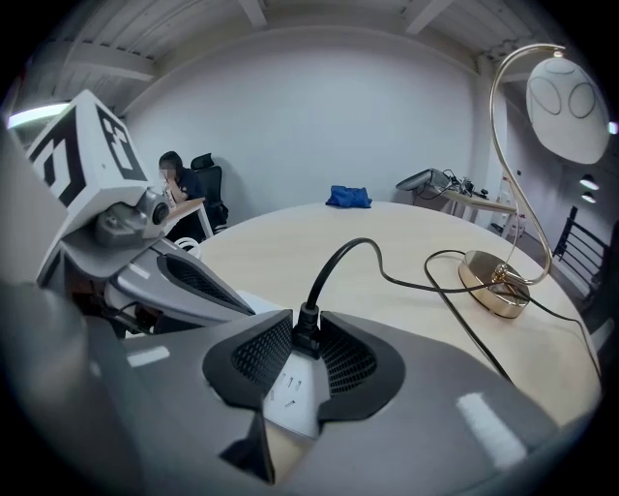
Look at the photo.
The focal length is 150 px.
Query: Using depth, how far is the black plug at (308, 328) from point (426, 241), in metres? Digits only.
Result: 0.33
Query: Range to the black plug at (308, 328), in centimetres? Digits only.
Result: 10
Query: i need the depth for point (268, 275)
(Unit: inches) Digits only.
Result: 9
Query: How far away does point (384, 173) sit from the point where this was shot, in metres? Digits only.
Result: 1.41
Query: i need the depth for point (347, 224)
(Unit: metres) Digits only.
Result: 0.38
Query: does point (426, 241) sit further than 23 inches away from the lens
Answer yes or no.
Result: No.
